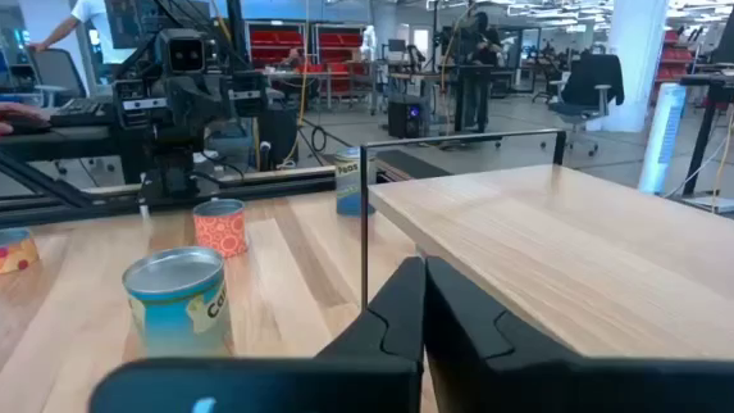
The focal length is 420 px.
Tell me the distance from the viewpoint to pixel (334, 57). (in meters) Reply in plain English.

From the lens, pixel (334, 57) is about 4.67 m away.

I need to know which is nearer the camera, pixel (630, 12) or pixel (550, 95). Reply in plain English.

In the depth comparison of pixel (630, 12) and pixel (550, 95), the closer one is pixel (630, 12).

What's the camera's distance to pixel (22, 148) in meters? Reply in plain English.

The depth of pixel (22, 148) is 0.95 m.

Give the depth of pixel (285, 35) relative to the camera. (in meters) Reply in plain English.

Measured from the camera, pixel (285, 35) is 4.52 m away.

